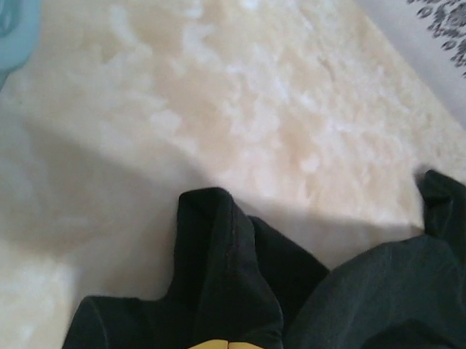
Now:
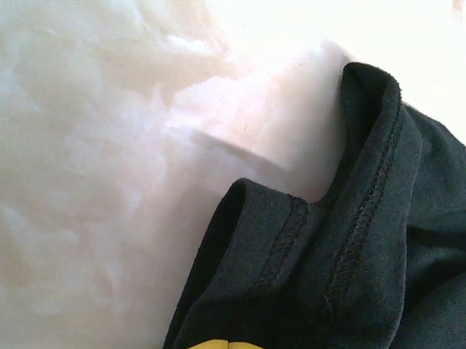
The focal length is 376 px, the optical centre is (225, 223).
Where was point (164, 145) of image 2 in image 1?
[51, 291]
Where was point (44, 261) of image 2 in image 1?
out of view
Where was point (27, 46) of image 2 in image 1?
out of view
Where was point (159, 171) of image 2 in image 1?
[47, 309]
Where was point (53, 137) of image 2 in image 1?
out of view
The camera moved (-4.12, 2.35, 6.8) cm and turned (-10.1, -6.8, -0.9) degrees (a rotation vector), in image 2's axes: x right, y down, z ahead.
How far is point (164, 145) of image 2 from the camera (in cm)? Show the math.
Same point in image 1: (51, 291)
Lens distortion: small
With the camera's turn undone = (51, 291) rotated by (10.1, 6.8, 0.9) degrees = (104, 220)
Disparity in y = 220 − 145 = 75 px
Pixels from centre = 220 − 223 = -3 px
Depth = (focal length × move down − pixels from centre × move ahead) ÷ disparity = (376 × 2.35 − (-3) × 6.8) ÷ 75 = (883.6 − (-20.4)) ÷ 75 = 904 ÷ 75 = 12.1 cm
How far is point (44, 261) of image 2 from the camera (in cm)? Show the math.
Same point in image 1: out of view, so can't triangulate
Depth ≈ 10.2 cm
